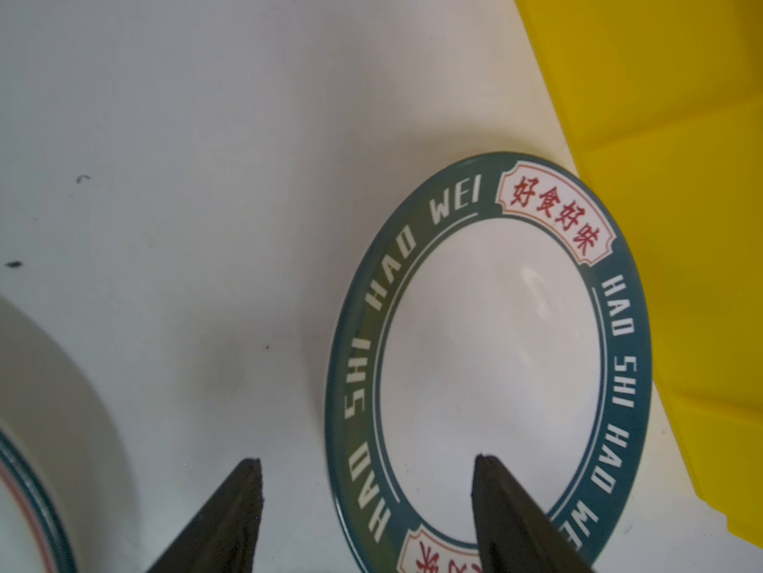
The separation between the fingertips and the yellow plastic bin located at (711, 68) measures 176 millimeters.
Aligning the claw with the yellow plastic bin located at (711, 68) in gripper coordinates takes 125 millimeters to the right and 92 millimeters up.
